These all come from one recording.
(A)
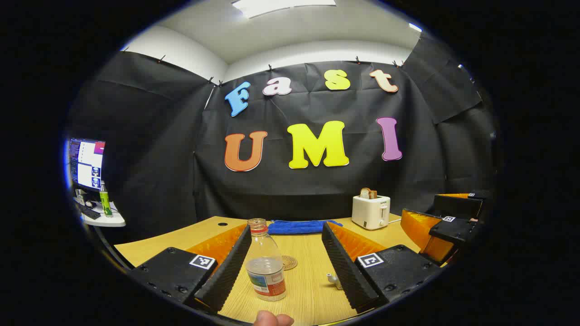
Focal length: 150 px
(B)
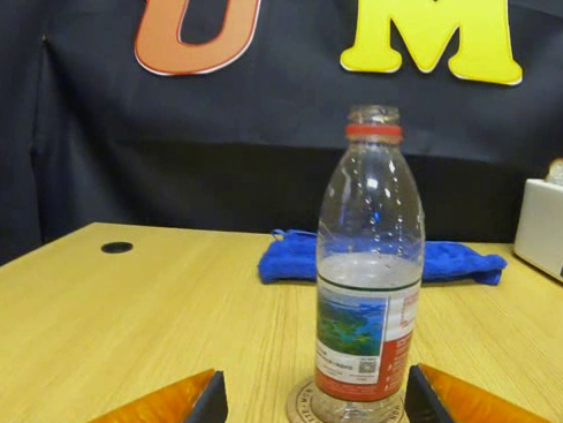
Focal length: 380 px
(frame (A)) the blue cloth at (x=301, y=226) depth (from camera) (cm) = 55
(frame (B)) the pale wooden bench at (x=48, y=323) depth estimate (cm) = 30
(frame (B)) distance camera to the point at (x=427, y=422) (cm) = 10
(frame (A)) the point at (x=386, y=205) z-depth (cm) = 45
